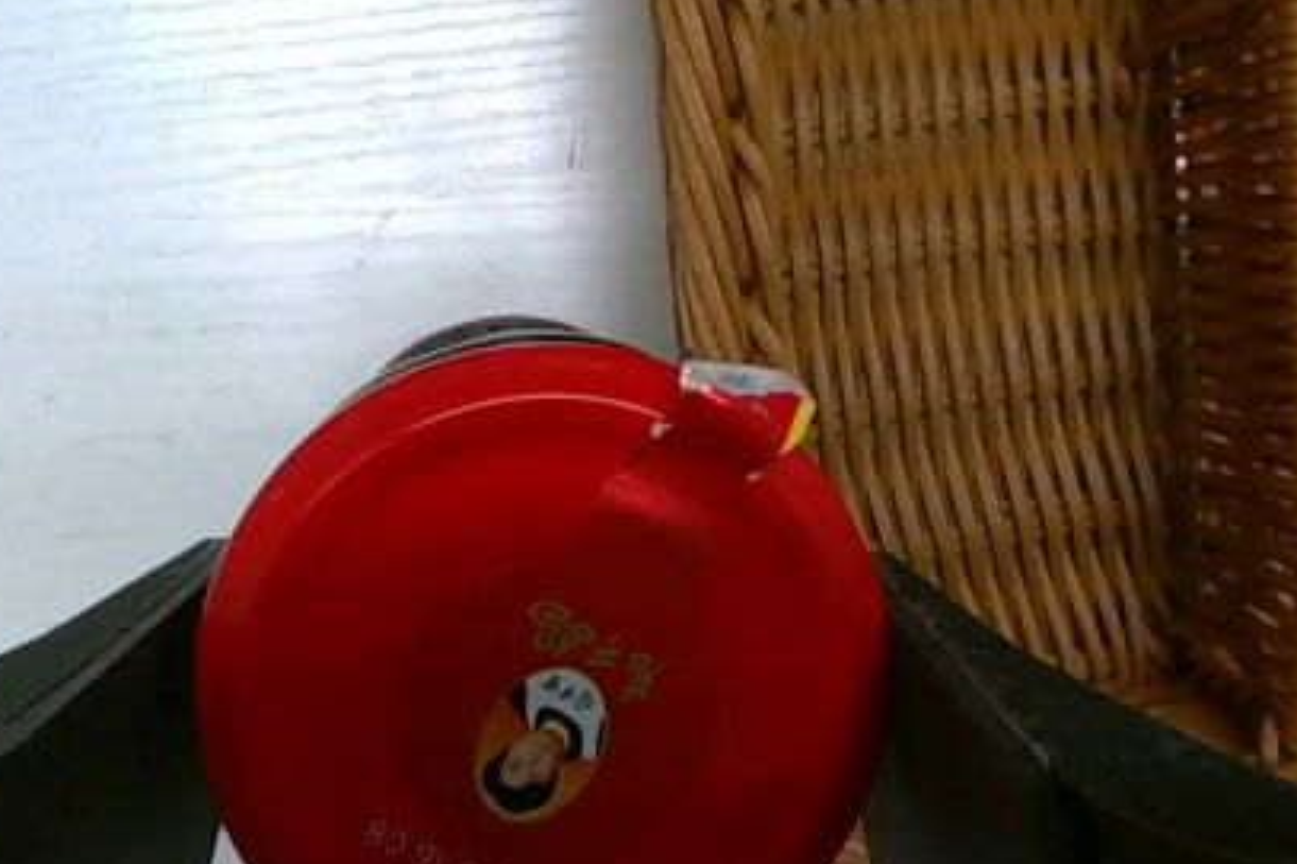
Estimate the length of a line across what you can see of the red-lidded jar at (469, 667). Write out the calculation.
True span ~ 6.2 cm
Edge pixels: (199, 667), (881, 667)
Span in pixels = 881 - 199 = 682 px
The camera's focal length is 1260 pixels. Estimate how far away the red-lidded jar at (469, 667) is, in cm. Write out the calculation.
Depth = focal length * true span / span in pixels = 1260 * 6.2 / 682 = 11.5 cm
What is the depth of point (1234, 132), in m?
0.220
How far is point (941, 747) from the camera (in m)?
0.104
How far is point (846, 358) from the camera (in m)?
0.246
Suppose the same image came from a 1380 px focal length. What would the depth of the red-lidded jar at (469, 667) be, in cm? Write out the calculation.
Depth = focal length * true span / span in pixels = 1380 * 6.2 / 682 = 12.5 cm
